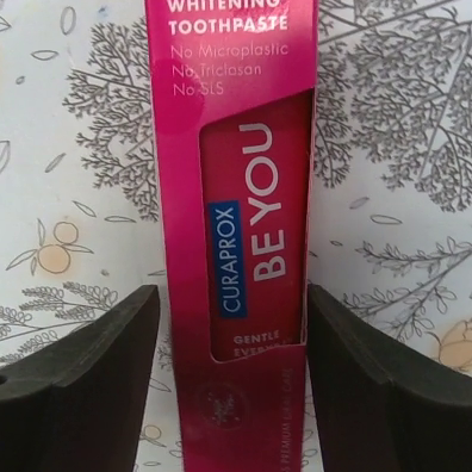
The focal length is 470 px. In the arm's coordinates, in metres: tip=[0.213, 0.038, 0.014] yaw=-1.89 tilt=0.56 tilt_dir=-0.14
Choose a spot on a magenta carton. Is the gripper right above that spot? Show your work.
Magenta carton: pixel (231, 10)
Spot straight below the gripper: (229, 296)
Offset right in the picture ≈ 0.005 m
Offset up in the picture ≈ 0.080 m
Picture right, in the arm's axes = (cos(yaw), sin(yaw)) = (cos(-1.89), sin(-1.89)) = (-0.314, -0.949)
Picture up, in the arm's axes = (-sin(yaw), cos(yaw)) = (0.949, -0.314)
Move = offset right × picture right + offset up × picture up = 0.005 × (-0.314, -0.949) + 0.080 × (0.949, -0.314) = (0.074, -0.030) m
Target = tip + move = (0.213, 0.038) + (0.074, -0.030) = (0.287, 0.008) m
Distance to move = √(0.074² + (-0.030)²) = 0.080 m
Lined up (within 0.02 m)? 0.080 ≥ 0.02, so no
